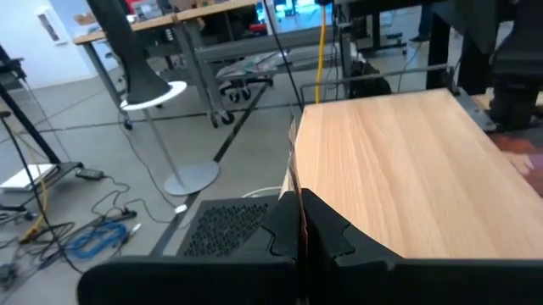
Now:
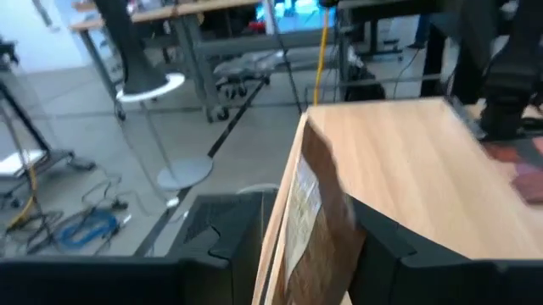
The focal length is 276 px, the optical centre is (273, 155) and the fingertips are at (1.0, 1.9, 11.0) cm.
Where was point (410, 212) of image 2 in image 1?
[413, 213]
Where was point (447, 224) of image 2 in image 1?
[455, 226]
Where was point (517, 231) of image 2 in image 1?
[535, 233]
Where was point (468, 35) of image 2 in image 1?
[472, 22]
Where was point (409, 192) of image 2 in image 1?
[412, 192]
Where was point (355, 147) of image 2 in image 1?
[354, 145]
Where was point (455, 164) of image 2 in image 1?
[461, 160]
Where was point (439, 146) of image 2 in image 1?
[443, 140]
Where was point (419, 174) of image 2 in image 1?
[423, 172]
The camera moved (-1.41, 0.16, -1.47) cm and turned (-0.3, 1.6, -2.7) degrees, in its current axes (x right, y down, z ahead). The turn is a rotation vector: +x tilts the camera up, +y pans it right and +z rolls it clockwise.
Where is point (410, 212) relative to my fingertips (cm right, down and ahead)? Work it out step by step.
Match in image 1: (413, 213)
Lens distortion: small
Without the rotation = (413, 213) rotated by (0.3, -1.6, 2.7) degrees = (401, 217)
Disparity in x = 401 - 410 = -9 px, too small to triangulate
Estimated depth ≈ 23.0 cm
Right of the camera = (x - centre x) × depth / focal length = (410 - 273) × 23.0 / 276 = 11.4 cm
Down from the camera = (y - centre y) × depth / focal length = (212 - 155) × 23.0 / 276 = 4.8 cm
Offset = (right, down, depth) - fingertips = (11.4, 4.8, 23.0) - (1.0, 1.9, 11.0) = (10.4, 2.9, 12.0) cm
Between the fingers? no
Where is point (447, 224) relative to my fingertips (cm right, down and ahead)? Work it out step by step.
Match in image 1: (455, 226)
Lens distortion: small
Without the rotation = (455, 226) rotated by (0.3, -1.6, 2.7) degrees = (440, 231)
Disparity in x = 440 - 447 = -7 px, too small to triangulate
Estimated depth ≈ 21.4 cm
Right of the camera ≈ 13.6 cm
Down from the camera ≈ 5.5 cm
Offset = (right, down, depth) - fingertips = (13.6, 5.5, 21.4) - (1.0, 1.9, 11.0) = (12.6, 3.6, 10.4) cm
Between the fingers? no
